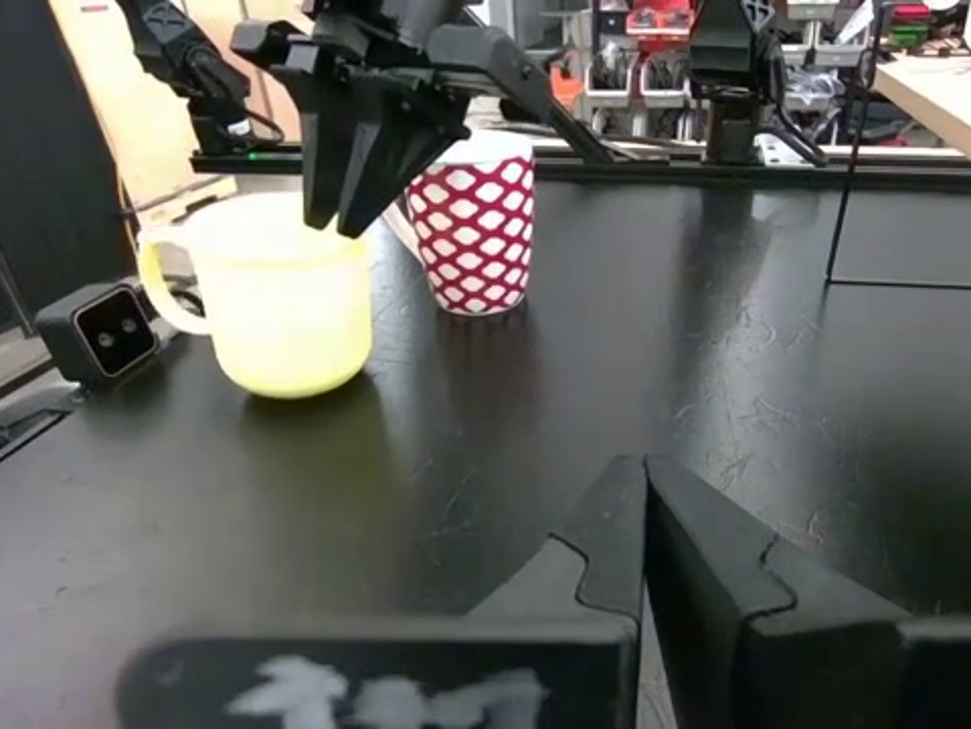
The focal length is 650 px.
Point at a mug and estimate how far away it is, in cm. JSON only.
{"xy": [282, 272], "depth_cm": 32.1}
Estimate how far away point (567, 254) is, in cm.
55.1
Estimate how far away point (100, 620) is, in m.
0.245
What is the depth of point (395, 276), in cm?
51.6
